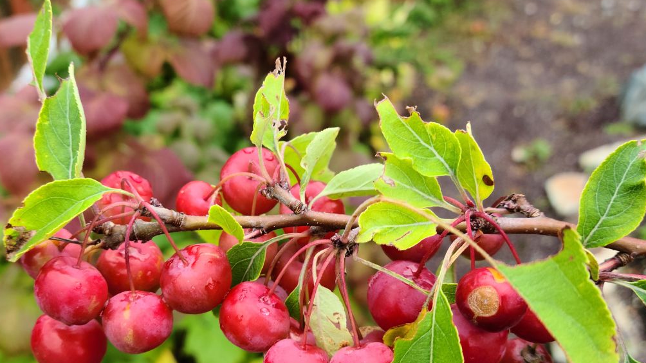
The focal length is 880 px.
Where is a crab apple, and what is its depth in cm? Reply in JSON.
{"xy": [67, 346], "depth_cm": 29.4}
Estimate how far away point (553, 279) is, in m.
0.221
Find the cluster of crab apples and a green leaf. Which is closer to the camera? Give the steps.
Cluster of crab apples: at (260, 306), depth ≈ 27.2 cm
Green leaf: at (572, 315), depth ≈ 21.6 cm
Compare the depths: 21.6 < 27.2
Closer to the camera: green leaf
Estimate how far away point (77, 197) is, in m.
0.259
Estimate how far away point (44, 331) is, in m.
0.296
